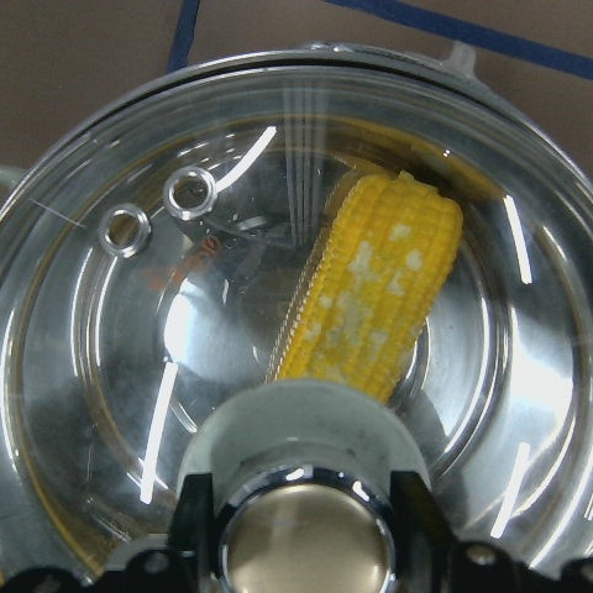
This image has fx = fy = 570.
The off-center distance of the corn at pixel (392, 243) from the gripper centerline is 4 cm to the right.
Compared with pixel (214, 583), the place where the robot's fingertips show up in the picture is higher.
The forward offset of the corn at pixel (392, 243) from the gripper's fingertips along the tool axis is 6 cm.
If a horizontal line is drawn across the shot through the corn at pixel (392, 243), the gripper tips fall below it.
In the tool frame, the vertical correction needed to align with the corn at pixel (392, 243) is 7 cm up.
